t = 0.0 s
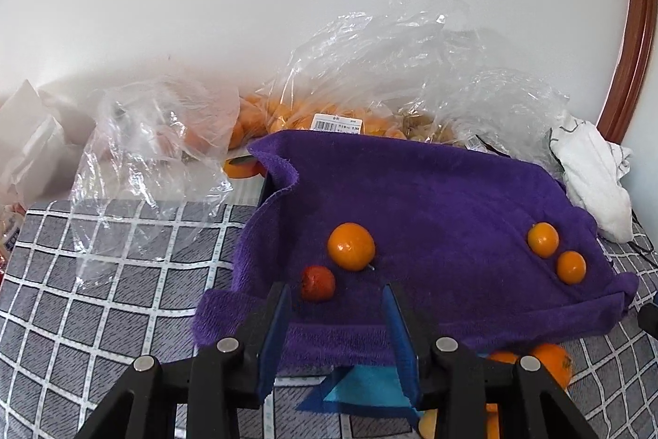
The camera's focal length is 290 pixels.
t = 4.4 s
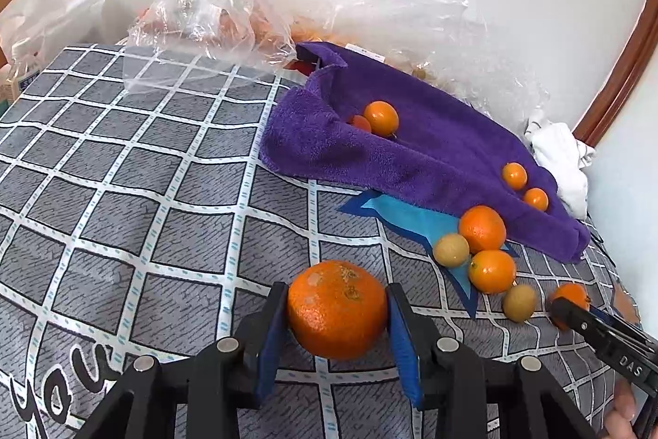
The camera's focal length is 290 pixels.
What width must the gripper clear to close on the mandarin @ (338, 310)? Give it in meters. 0.037 m wide.
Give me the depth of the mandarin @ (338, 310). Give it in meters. The mandarin @ (338, 310) sits about 0.096 m away.
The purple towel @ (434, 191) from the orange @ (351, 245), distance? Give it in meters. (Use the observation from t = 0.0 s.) ~0.139 m
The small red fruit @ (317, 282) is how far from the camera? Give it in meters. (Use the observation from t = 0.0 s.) Looks like 0.170 m.
